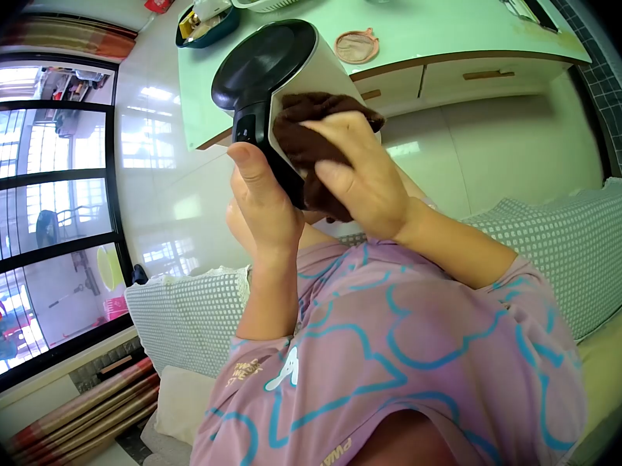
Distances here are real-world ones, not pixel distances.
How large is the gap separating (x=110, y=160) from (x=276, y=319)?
197.1 centimetres

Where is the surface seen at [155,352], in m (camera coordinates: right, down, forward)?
(-0.765, 0.585, 0.883)

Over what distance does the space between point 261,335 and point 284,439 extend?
0.166 metres

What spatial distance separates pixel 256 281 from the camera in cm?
26.4

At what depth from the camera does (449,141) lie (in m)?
0.731

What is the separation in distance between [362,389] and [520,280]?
0.223 metres

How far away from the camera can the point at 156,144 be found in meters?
3.496

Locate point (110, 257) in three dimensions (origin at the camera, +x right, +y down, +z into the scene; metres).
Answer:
(-1.581, 0.178, 1.382)

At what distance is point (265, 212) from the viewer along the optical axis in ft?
0.657

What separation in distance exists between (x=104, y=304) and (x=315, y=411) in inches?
95.53

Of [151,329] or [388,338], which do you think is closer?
[388,338]

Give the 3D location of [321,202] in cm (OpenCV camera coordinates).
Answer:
(1.0, -2.8, 21.7)

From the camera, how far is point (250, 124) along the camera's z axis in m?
0.168

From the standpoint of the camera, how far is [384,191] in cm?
19.0

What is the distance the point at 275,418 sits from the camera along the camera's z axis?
0.549 ft

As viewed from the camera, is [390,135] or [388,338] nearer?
[388,338]

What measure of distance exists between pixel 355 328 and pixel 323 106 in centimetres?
22.2

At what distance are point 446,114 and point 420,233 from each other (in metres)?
0.768

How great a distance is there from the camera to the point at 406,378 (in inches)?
6.43

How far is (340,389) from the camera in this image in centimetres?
17.5
